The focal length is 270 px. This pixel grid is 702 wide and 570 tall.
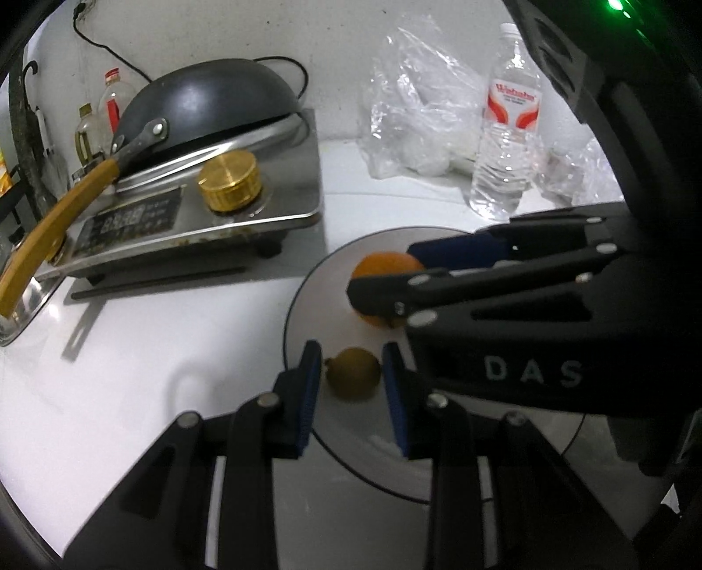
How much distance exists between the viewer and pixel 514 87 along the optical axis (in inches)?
6.47

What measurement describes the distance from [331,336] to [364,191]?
22.1 centimetres

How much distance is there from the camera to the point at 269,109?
0.863 ft

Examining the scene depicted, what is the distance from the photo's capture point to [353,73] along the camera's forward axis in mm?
417

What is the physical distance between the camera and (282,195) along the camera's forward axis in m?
0.160

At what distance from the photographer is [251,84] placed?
24.6 centimetres

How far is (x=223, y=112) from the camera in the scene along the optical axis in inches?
8.82

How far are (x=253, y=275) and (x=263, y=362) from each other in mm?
82

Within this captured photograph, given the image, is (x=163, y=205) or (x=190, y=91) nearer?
(x=163, y=205)

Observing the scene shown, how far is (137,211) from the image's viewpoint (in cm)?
15.6

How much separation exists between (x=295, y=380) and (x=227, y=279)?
5.71 inches

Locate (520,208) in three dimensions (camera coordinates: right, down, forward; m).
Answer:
(0.224, -0.098, 0.291)

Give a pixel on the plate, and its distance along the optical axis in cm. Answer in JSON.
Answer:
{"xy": [316, 307], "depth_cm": 14.7}

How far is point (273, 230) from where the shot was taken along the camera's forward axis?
0.153 metres

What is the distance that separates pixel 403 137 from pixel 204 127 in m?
0.239

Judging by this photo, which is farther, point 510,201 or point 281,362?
point 510,201

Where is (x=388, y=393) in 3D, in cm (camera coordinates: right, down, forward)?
(1.5, 4.1, 9.3)

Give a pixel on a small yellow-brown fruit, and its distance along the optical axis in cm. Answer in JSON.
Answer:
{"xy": [353, 373], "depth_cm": 10.9}

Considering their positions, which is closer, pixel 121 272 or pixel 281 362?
pixel 281 362
